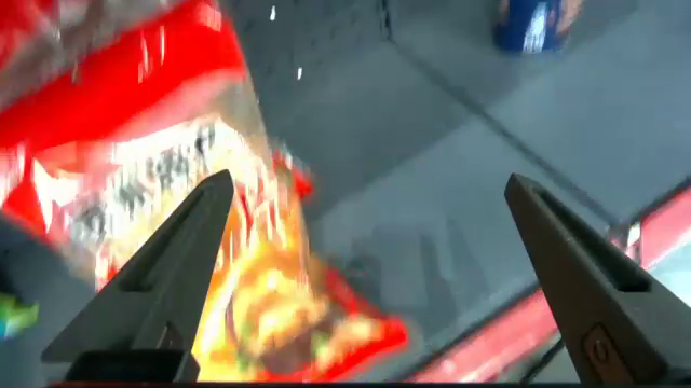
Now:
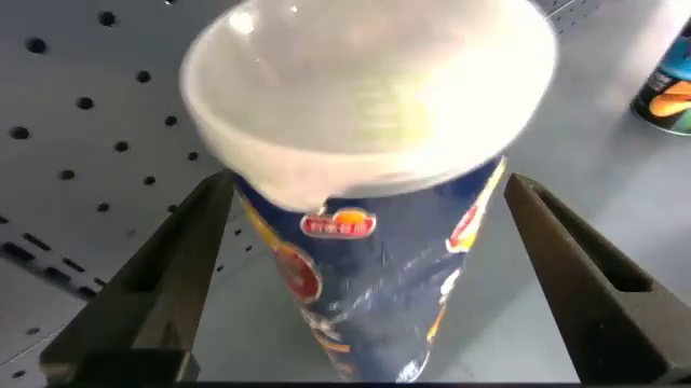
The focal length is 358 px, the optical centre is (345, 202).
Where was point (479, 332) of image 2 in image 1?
[623, 20]
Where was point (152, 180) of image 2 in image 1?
out of view
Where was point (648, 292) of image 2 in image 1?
on the gripper
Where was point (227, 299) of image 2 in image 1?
[434, 22]
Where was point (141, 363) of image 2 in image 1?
on the gripper
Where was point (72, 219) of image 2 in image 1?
out of view
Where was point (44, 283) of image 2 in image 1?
out of view
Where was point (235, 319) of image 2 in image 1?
[443, 30]
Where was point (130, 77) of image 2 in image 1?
out of view
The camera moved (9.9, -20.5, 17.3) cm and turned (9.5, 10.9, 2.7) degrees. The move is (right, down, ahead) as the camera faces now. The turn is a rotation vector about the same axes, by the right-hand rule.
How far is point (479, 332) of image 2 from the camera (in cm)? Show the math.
Same point in image 1: (623, 20)
Lens distortion: small
With the camera's turn undone = (623, 20) rotated by (-9.5, -10.9, -2.7) degrees = (508, 96)
Parallax in y = 96 - 332 = -236 px
Pixels from centre = 96 - 202 = -106 px
Depth = (focal length * move down - pixels from centre * move ahead) / parallax = (358 * (-20.5) - (-106) * 17.3) / (-236) = (-7339 - (-1833.8)) / (-236) = -5505.2 / (-236) = 23.3 cm
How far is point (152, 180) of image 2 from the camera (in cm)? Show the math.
Same point in image 1: out of view, so can't triangulate
Depth ~ 19.7 cm
